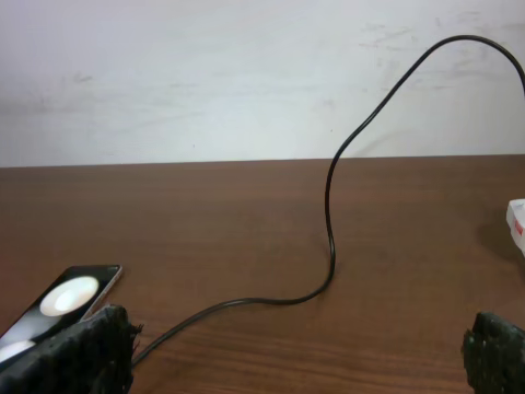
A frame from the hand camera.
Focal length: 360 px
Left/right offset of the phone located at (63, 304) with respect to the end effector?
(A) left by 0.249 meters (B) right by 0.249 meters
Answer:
(A) left by 0.249 meters
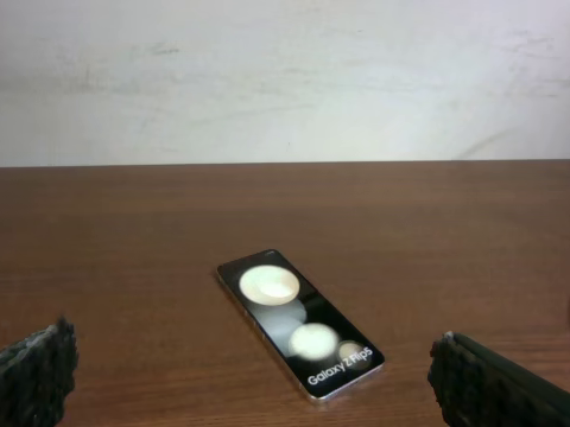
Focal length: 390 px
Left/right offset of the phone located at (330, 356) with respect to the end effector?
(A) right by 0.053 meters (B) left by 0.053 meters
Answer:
(A) right by 0.053 meters
